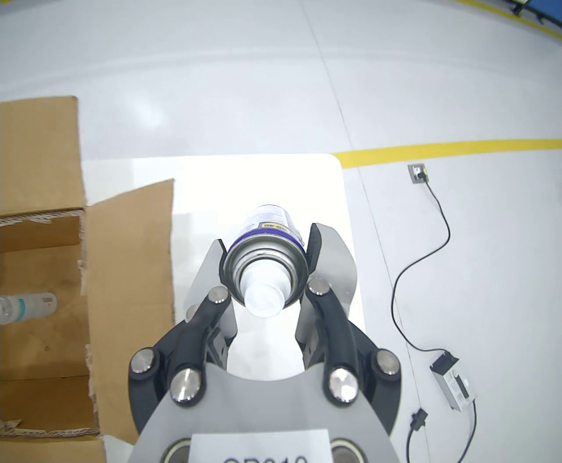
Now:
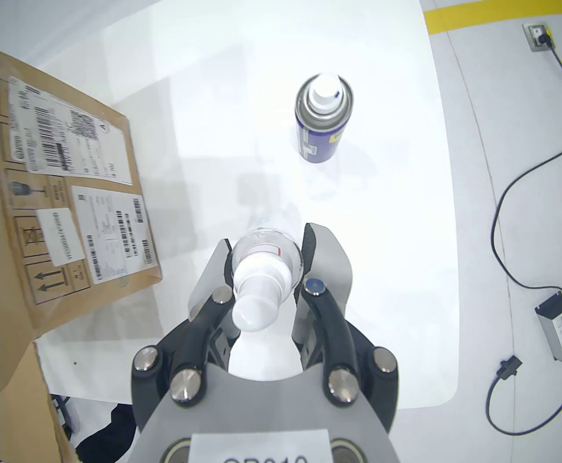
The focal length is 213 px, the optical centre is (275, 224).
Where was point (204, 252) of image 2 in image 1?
hidden
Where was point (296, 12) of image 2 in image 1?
[278, 189]
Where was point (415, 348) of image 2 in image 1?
hidden
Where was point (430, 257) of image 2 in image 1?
hidden
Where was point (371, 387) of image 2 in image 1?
on the gripper
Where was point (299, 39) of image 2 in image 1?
[280, 206]
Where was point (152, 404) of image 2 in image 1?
on the gripper
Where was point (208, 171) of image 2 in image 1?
hidden
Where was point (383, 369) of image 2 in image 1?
on the gripper
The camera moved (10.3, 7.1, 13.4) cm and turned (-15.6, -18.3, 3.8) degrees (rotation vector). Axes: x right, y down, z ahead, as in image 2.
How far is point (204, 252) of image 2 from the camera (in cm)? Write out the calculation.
Match in image 1: hidden, so can't triangulate
Estimated depth ~ 28.2 cm
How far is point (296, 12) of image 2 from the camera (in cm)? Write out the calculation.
Match in image 1: (278, 189)
Lens distortion: too large to triangulate
Estimated depth ~ 24.2 cm
